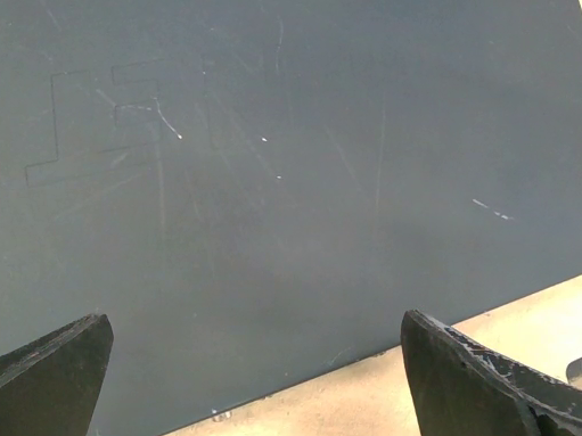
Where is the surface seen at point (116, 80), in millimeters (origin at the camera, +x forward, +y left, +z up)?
(226, 80, 63)

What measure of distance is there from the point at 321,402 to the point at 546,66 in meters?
0.249

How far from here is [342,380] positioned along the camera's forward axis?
11.14 inches

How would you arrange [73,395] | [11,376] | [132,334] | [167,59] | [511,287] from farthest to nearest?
[511,287], [167,59], [132,334], [73,395], [11,376]

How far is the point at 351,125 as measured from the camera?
26.1 centimetres

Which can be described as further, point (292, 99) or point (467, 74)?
point (467, 74)

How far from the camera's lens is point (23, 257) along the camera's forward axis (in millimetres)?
201

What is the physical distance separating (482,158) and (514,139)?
2.8cm

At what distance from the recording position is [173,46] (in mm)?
237

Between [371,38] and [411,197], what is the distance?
9.1 cm

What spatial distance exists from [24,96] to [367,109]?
0.545 feet

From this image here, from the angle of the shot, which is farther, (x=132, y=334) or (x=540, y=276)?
(x=540, y=276)

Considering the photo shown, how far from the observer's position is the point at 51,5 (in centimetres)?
22.2

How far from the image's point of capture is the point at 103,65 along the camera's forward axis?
0.225m

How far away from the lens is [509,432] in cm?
8.0

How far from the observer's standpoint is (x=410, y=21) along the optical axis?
0.285 meters

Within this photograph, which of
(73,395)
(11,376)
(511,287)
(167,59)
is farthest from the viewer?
(511,287)

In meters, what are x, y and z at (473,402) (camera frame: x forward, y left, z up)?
(0.094, -0.036, -0.036)

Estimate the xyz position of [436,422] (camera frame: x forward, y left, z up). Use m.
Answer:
(0.114, -0.034, -0.049)

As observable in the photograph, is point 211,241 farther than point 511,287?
No

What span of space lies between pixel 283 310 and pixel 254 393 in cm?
4.0

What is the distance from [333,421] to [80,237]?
17.3cm

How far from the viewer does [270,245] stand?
23.6cm
